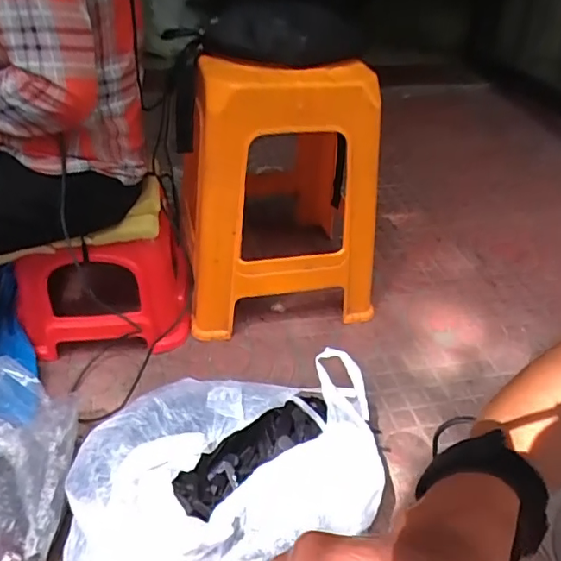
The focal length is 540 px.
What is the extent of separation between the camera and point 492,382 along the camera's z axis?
1.022 metres

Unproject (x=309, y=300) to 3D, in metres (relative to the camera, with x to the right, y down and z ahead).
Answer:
(0.061, 0.042, 1.132)

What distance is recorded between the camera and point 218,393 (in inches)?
29.09

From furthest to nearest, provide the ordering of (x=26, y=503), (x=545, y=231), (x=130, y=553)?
(x=545, y=231)
(x=26, y=503)
(x=130, y=553)

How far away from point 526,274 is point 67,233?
104.1 centimetres

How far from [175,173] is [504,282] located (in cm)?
78.4

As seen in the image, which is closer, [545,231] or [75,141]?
[75,141]

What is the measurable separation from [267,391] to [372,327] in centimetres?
38.1

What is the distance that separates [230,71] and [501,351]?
77.2 cm

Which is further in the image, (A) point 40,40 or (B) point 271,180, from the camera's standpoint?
(B) point 271,180

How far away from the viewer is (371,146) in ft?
2.980

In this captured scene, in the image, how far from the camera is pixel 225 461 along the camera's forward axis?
28.30 inches

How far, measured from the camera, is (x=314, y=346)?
3.393 ft

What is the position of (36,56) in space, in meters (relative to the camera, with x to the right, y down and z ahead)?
(-0.272, -0.250, 0.604)

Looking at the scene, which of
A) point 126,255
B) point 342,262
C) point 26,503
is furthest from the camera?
point 342,262

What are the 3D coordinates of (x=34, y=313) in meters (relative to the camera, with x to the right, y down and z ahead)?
(-0.414, 0.056, 0.913)

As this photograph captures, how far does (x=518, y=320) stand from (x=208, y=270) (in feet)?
2.274

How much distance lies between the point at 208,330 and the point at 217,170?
0.313 metres

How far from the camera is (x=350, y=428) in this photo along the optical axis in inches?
28.50

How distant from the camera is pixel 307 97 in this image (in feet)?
2.693

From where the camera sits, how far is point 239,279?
0.965 meters

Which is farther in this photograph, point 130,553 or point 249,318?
point 249,318

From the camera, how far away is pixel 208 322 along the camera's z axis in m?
1.023
